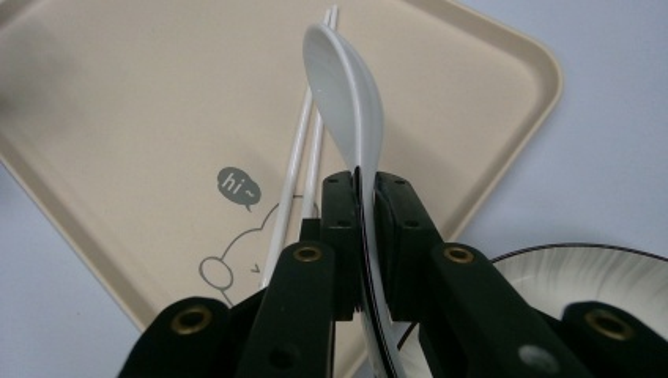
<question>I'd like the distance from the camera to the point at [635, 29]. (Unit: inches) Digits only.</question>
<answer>8.5</answer>
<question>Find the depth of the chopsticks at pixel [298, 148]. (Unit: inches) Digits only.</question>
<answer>8.1</answer>
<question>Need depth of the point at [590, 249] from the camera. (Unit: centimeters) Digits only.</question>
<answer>14.3</answer>
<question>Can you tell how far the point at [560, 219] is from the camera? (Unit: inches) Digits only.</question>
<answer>7.1</answer>
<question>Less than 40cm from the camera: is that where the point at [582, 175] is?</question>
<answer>yep</answer>
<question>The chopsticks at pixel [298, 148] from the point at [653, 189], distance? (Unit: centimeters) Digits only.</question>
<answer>19.4</answer>
